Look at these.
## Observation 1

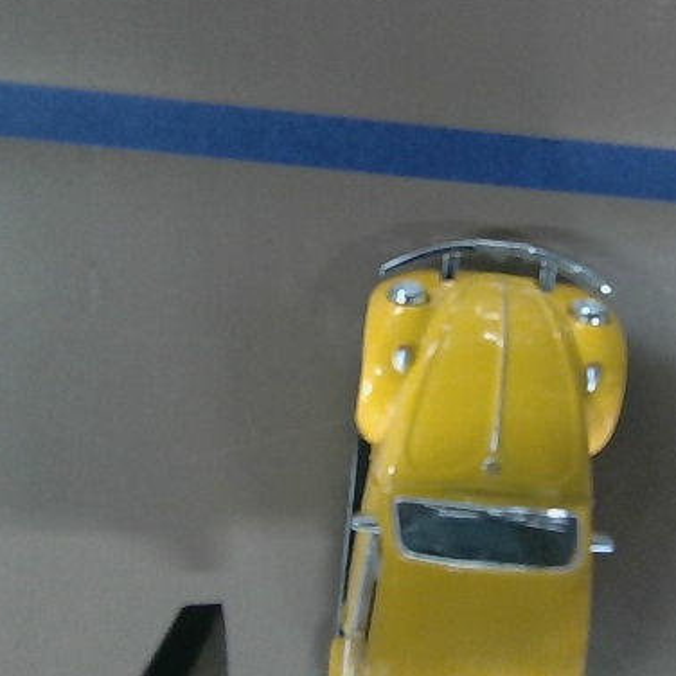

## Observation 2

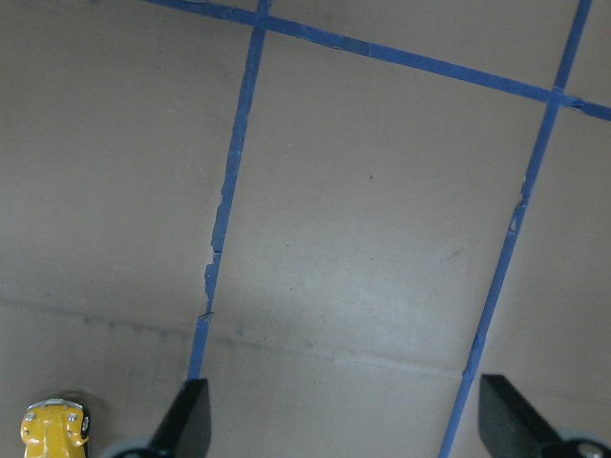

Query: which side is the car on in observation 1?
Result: Right
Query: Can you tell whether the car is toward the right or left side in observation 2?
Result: Left
